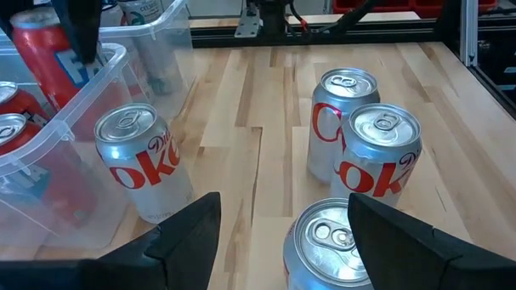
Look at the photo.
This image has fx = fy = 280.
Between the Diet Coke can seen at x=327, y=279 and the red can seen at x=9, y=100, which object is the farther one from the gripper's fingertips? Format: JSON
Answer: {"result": "red can"}
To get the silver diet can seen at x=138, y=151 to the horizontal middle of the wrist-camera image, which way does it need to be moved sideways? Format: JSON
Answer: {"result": "right"}
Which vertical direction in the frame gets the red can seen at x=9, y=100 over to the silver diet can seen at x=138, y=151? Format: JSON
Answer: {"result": "down"}
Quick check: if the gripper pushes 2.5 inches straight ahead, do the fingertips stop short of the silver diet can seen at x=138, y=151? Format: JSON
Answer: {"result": true}
